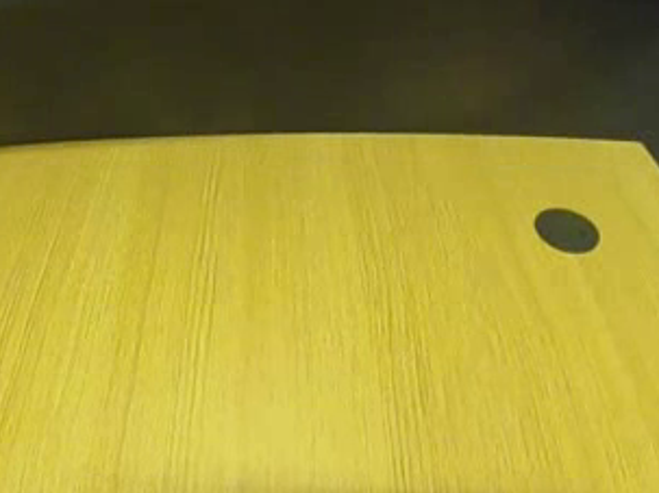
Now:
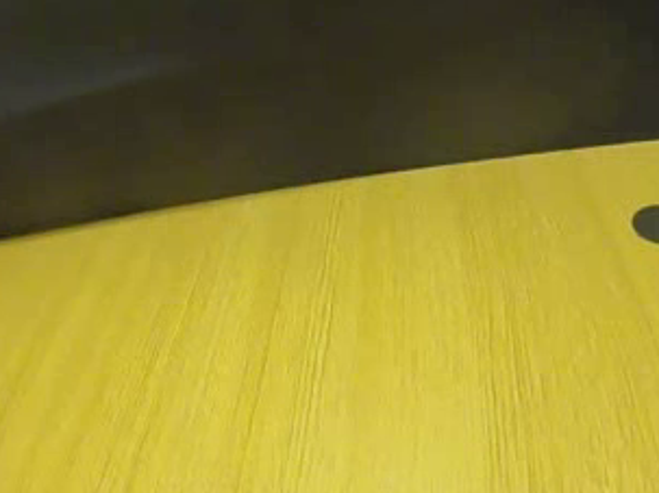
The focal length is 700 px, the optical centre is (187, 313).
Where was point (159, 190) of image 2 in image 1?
[19, 126]
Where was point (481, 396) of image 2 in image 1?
[378, 396]
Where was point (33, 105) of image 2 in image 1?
out of view
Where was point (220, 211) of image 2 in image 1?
[84, 155]
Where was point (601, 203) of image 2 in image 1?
[503, 199]
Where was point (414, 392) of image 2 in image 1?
[306, 386]
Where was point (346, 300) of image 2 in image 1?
[228, 274]
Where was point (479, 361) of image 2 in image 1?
[375, 357]
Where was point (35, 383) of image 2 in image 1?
out of view
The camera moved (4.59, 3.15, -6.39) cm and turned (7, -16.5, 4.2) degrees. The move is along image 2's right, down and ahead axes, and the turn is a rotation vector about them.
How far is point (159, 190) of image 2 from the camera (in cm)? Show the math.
Match in image 1: (19, 126)
Lens distortion: too large to triangulate
Estimated depth ≈ 71.2 cm
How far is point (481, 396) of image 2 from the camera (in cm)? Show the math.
Match in image 1: (378, 396)
Lens distortion: too large to triangulate
Estimated depth ≈ 42.0 cm
